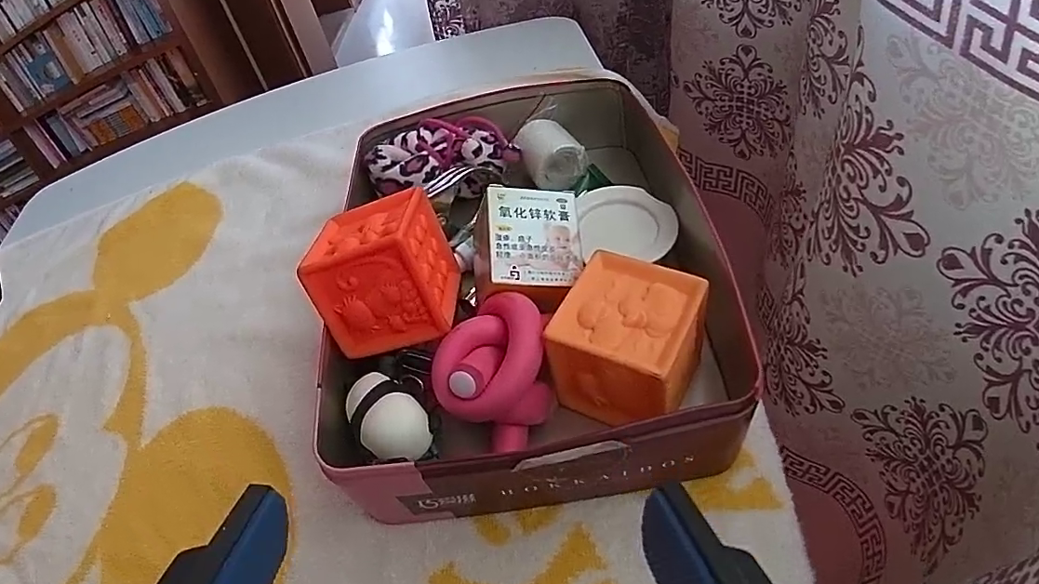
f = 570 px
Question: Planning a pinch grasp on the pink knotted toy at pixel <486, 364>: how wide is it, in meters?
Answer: 0.055 m.

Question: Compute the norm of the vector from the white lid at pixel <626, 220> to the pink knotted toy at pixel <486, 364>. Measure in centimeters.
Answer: 12.0 cm.

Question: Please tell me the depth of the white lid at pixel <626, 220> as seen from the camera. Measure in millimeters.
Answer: 293 mm.

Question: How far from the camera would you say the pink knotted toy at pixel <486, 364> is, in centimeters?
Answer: 23.9 cm.

